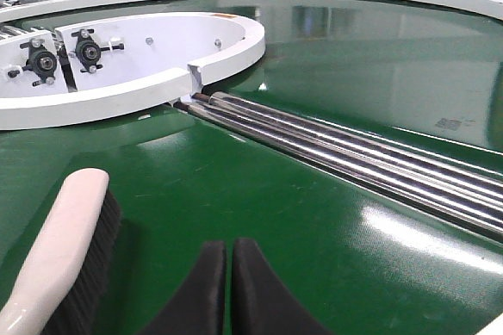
Q1. According to the camera on the gripper, do we move up or down to point at the broom at pixel 61,278?
A1. down

Q2. Sideways distance, fingertips to the broom at pixel 61,278 (cm)?
A2. 9.5 left

Q3. Does the TCP fall short of the broom at pixel 61,278 after 4 centimetres along its heading? Reply YES or NO.
A3. YES.

